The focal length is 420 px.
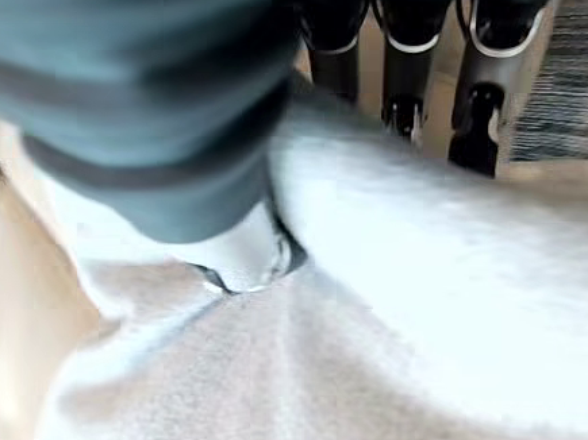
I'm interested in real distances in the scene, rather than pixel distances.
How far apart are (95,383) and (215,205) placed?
83mm

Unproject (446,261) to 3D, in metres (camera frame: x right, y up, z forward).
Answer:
(0.028, -0.007, 0.076)

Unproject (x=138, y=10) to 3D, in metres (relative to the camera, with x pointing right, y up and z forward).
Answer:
(-0.016, 0.022, 0.046)

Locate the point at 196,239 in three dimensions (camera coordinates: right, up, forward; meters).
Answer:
(-0.018, -0.004, 0.079)

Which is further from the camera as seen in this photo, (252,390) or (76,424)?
(76,424)

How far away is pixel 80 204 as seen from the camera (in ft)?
0.365

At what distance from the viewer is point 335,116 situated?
0.081 metres

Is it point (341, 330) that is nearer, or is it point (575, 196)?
point (575, 196)

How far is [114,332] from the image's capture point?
0.387ft

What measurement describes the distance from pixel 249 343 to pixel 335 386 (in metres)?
0.025

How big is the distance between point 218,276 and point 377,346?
3.8 centimetres

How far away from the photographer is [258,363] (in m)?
0.102

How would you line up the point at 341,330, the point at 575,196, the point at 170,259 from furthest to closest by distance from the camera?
the point at 170,259 → the point at 341,330 → the point at 575,196

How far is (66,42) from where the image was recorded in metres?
0.046

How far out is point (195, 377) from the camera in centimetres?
10.7

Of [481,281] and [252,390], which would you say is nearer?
[481,281]

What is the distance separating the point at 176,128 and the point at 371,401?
0.065 m

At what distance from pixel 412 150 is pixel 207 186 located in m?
0.039

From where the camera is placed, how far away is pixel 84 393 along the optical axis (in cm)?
12.4

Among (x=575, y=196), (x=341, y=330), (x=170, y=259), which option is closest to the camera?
(x=575, y=196)

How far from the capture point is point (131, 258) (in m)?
0.120

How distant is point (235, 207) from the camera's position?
7.5cm
